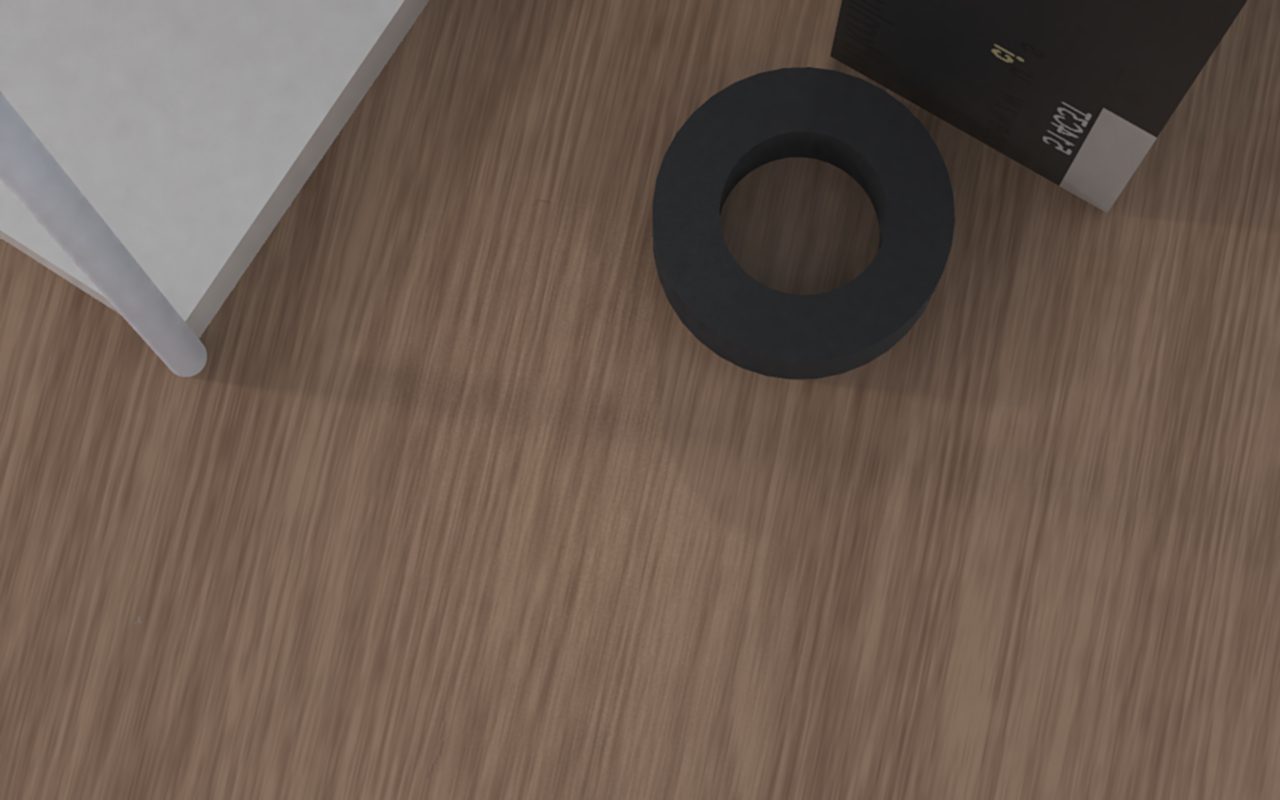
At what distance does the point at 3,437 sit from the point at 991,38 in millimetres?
205

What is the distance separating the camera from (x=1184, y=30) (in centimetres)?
44.9

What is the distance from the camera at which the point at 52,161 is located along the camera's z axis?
410mm

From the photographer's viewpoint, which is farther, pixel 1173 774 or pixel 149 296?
pixel 1173 774

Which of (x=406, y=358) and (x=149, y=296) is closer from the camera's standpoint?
(x=149, y=296)

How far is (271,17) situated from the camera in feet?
1.794

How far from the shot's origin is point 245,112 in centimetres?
54.3

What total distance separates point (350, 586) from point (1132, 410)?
155 millimetres

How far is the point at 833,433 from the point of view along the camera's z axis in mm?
549

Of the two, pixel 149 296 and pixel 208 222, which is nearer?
pixel 149 296

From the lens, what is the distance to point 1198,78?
1.840ft

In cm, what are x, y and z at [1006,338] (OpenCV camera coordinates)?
(7.2, -1.2, 55.2)

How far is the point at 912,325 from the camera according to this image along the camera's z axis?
0.549 meters

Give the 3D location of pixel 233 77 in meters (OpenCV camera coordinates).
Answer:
(-0.078, -0.062, 0.545)

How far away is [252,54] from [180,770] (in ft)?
0.453

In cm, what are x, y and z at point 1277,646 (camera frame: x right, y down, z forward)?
(12.2, 4.7, 54.1)

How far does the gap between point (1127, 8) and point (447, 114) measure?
0.158 meters

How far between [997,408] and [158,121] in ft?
0.562

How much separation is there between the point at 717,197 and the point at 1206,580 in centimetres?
11.9

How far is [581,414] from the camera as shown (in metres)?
0.549

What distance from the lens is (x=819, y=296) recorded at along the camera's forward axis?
534 mm
